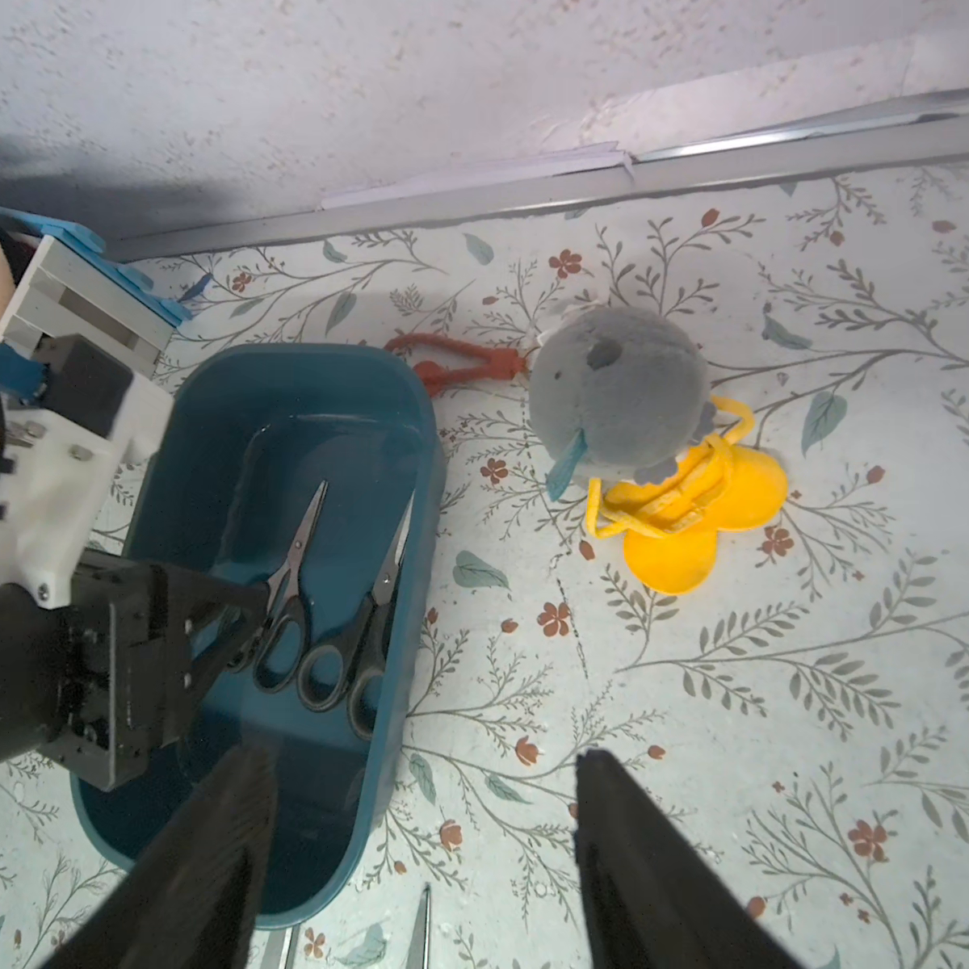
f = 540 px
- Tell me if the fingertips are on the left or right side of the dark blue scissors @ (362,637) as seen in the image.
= right
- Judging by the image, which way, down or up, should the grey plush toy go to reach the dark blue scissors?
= down
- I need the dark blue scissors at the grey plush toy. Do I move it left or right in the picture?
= right
